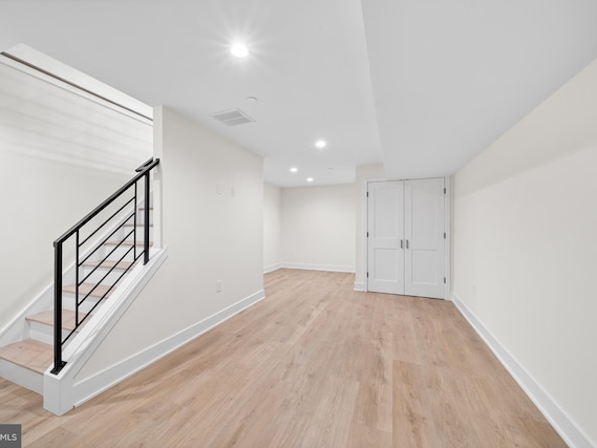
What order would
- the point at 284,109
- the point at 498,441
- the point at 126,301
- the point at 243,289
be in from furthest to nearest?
the point at 243,289 > the point at 284,109 > the point at 126,301 > the point at 498,441

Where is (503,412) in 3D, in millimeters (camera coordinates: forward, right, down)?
(1740, 1329, 1234)

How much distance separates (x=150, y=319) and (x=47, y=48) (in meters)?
2.12

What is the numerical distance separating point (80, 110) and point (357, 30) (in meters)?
2.88

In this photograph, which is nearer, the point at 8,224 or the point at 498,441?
the point at 498,441

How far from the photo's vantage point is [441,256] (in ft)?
14.6

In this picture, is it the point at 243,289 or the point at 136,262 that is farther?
the point at 243,289

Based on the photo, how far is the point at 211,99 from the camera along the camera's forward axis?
7.45 ft

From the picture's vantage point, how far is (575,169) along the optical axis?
5.07 ft

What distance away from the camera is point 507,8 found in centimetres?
105

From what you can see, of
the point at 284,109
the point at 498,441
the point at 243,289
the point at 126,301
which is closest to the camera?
the point at 498,441

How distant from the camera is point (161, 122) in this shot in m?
2.38

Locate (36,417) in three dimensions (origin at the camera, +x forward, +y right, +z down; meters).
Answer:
(1.50, -1.65, 1.21)

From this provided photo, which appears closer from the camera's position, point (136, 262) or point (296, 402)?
point (296, 402)

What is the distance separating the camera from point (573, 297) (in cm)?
154

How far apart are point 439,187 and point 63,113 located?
522 centimetres

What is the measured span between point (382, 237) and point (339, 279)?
175cm

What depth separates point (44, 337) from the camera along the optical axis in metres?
2.05

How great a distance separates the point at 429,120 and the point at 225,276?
2.79 metres

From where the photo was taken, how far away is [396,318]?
3506 millimetres

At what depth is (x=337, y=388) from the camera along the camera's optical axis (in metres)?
1.95

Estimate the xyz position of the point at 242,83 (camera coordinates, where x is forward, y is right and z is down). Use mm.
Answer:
(2050, -462, -1151)

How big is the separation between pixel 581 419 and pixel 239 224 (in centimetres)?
338
